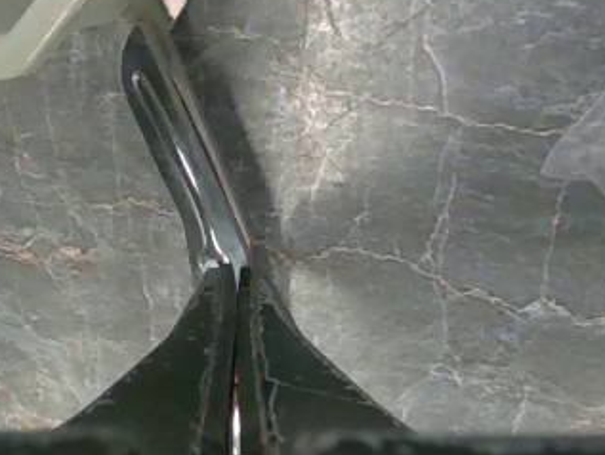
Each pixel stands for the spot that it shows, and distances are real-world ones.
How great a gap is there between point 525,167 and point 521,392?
43 mm

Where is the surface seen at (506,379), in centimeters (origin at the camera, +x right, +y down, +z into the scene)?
(3.7, 2.8, 15.7)

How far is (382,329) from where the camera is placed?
0.163m

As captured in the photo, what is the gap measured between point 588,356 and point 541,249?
2.1 centimetres

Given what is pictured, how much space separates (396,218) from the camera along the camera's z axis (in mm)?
155

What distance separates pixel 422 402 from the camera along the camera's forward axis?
165 mm

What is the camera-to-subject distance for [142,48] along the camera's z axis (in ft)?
0.499

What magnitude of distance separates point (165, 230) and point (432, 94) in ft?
0.209

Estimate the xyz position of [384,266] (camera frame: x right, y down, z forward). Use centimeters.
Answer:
(1.5, 0.7, 15.9)

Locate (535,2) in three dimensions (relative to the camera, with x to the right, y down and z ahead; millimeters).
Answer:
(38, -37, 135)

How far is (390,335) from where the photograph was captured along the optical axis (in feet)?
0.535

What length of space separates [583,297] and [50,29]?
101 millimetres

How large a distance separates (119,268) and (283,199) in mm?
44

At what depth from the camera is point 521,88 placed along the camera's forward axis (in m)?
0.140

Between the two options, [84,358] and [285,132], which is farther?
[84,358]

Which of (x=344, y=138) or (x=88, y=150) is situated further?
(x=88, y=150)

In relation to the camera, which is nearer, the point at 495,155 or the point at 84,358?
the point at 495,155

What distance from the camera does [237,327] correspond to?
4.39 inches

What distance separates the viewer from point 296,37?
0.496 feet

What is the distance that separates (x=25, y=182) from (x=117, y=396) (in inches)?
4.31

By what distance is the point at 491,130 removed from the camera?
0.473 feet
